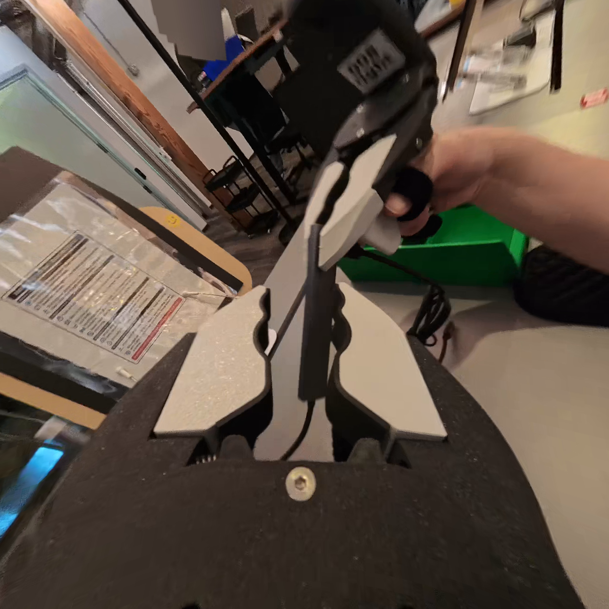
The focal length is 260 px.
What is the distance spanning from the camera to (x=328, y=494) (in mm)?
48

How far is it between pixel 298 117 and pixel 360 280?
1162 millimetres

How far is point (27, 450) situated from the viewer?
9.507 feet

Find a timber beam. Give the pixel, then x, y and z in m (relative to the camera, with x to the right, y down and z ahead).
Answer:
[125, 95], at (-1.585, -1.846, 2.258)

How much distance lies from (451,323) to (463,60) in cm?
71.6

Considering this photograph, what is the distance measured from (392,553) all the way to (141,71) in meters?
5.951

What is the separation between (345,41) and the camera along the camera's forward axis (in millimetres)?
166

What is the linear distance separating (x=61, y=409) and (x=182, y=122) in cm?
555.0

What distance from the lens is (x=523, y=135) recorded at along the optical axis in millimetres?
196

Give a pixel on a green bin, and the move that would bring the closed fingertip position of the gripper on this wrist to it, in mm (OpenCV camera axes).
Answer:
(461, 260), offset (218, -52, 208)

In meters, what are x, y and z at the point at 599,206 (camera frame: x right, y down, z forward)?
(0.233, -0.077, 0.202)

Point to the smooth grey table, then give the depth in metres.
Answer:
(510, 379), 0.303 metres

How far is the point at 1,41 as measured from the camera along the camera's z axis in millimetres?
2562

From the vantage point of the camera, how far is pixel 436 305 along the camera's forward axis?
11.19 inches

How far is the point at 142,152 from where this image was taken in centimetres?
394.9

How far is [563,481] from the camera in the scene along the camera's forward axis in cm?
23.6

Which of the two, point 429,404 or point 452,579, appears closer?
point 452,579

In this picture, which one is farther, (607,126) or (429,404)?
(607,126)

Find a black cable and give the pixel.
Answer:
(392, 263)

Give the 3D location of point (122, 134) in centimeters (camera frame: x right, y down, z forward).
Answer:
(-268.6, -250.3, 376.6)

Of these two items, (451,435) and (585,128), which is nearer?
(451,435)
